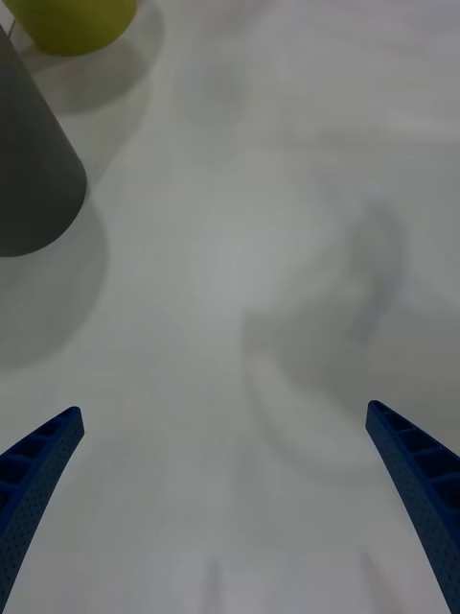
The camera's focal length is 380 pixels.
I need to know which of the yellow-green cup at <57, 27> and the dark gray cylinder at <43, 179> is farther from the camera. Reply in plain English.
Between the yellow-green cup at <57, 27> and the dark gray cylinder at <43, 179>, the object deeper in the scene is the yellow-green cup.
